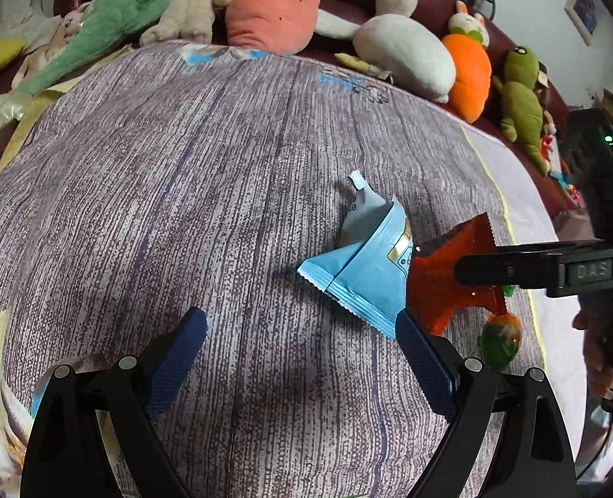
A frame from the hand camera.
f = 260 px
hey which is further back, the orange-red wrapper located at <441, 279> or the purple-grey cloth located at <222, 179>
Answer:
purple-grey cloth
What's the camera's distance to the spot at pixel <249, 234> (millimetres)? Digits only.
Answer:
173
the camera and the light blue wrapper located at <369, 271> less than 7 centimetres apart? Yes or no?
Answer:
no
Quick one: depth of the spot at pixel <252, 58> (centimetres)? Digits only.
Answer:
30.1
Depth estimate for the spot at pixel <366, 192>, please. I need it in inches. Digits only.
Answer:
7.2
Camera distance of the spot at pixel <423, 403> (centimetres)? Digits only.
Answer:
13.9
